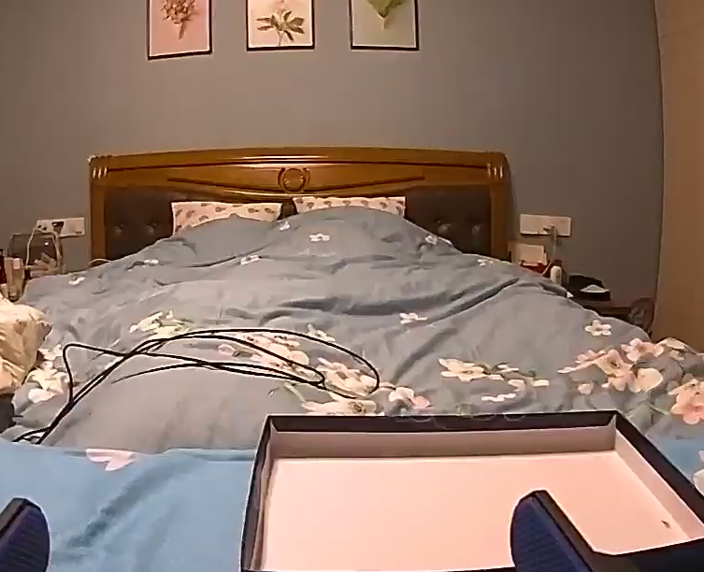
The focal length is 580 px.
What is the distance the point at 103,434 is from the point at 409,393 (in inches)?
18.95

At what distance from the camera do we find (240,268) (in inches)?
61.37

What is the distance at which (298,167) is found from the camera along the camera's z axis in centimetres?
238.6

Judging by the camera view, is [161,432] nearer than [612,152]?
Yes

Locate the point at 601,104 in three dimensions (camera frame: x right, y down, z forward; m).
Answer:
(1.188, -0.864, 2.444)

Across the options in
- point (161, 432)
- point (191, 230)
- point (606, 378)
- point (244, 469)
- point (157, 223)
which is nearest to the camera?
point (244, 469)

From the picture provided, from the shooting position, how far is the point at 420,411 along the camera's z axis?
2.695 feet

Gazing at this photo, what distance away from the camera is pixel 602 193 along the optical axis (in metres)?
2.521

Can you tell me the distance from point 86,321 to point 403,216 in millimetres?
1459

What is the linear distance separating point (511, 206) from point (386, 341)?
61.93 inches

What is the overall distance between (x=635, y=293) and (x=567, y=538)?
9.435 feet

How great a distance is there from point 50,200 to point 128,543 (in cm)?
254.1

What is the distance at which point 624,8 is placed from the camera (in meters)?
2.359

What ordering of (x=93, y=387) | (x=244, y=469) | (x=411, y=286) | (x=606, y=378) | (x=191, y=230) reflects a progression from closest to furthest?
(x=244, y=469) → (x=93, y=387) → (x=606, y=378) → (x=411, y=286) → (x=191, y=230)

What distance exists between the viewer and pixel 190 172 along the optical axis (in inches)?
93.07

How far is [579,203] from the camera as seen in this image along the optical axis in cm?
252.6

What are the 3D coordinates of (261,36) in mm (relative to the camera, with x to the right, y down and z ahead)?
(-369, -1102, 2347)

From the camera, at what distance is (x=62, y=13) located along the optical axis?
2271 mm

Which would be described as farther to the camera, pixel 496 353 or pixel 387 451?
pixel 496 353

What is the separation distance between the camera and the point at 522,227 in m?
2.532

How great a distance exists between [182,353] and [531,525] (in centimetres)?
72.9

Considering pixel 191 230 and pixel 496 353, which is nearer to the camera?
pixel 496 353

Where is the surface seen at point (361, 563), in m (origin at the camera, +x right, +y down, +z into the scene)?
(0.009, 0.160, 0.307)
